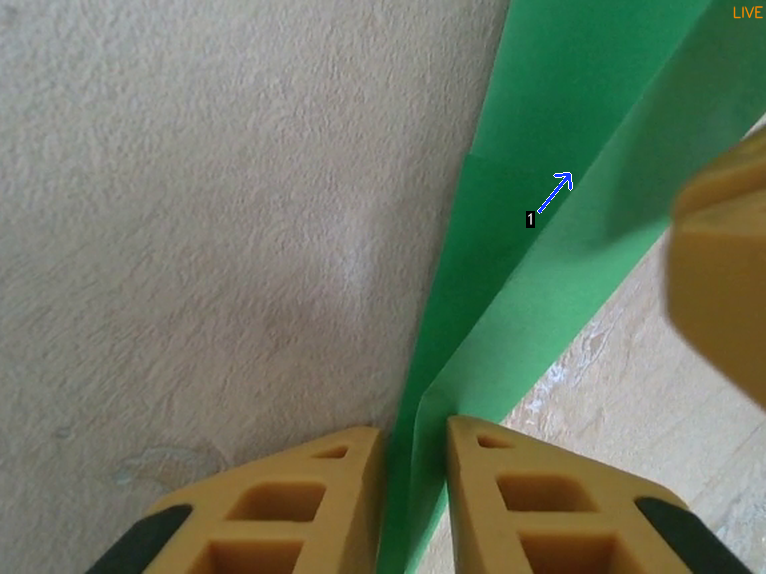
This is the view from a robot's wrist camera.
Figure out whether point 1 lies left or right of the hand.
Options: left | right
right

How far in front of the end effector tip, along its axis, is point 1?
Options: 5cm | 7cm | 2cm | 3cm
2cm

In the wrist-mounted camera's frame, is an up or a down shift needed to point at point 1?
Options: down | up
up

